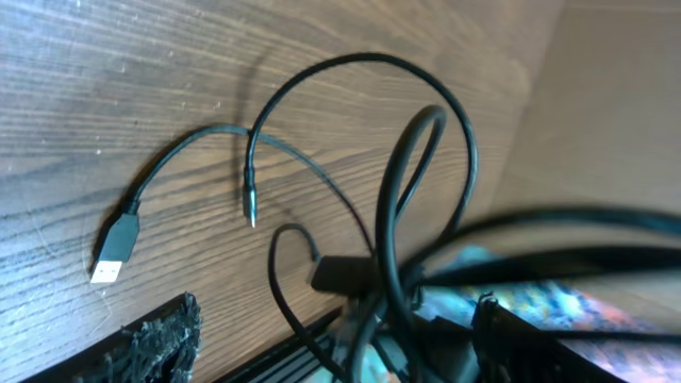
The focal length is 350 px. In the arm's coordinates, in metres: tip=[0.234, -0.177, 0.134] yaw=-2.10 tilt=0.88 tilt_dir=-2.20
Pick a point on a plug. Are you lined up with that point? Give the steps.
Plug: at (119, 232)
Spot straight below the gripper: (117, 162)
Error right in the picture: about -0.011 m
Error up in the picture: about -0.037 m
Picture right, in the arm's axes = (cos(yaw), sin(yaw)) = (cos(-2.10), sin(-2.10)) = (-0.505, -0.863)
Picture up, in the arm's axes = (-sin(yaw), cos(yaw)) = (0.863, -0.505)
Move = error right * picture right + error up * picture up = -0.011 * (-0.505, -0.863) + (-0.037) * (0.863, -0.505) = (-0.026, 0.028) m
Goal = tip + move = (0.234, -0.177) + (-0.026, 0.028) = (0.208, -0.149) m
Length of the move = sqrt((-0.026)^2 + 0.028^2) = 0.038 m
Lined up (within 0.02 m)? 0.038 >= 0.02, so no
